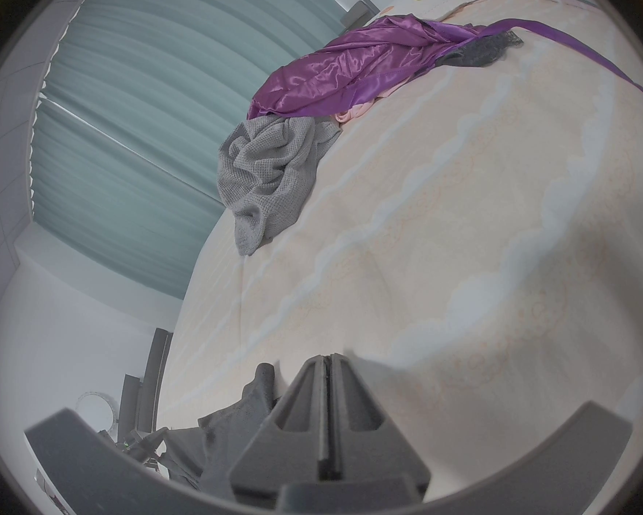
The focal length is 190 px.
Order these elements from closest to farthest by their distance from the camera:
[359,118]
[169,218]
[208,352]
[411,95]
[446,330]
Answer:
1. [446,330]
2. [411,95]
3. [359,118]
4. [208,352]
5. [169,218]

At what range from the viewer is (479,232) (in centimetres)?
6.8

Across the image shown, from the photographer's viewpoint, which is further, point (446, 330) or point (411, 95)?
point (411, 95)

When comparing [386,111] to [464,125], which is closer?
[464,125]

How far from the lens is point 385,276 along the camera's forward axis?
9.5 cm

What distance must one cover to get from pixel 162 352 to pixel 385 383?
2.549 metres

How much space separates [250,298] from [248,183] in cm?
13.7

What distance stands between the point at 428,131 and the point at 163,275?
2.760m

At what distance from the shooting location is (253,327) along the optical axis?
0.576 feet

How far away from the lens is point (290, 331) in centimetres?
13.1

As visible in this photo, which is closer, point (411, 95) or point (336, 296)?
point (336, 296)

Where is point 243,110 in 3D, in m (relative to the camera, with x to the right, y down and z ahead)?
(-0.551, -1.032, 1.070)

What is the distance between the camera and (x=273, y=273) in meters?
0.189

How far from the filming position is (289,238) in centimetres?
19.7

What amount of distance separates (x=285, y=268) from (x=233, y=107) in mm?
1487

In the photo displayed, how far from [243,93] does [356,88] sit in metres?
1.321

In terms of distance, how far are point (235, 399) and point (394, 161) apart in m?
0.253

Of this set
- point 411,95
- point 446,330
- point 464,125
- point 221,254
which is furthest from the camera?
point 221,254

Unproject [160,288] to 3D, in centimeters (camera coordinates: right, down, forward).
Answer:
(-219.1, 41.5, 206.0)

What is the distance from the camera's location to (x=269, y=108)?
0.219m

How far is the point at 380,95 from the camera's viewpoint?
0.203 m

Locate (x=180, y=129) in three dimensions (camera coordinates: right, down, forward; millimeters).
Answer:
(-1044, -950, 1025)

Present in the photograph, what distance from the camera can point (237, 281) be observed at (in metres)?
0.272
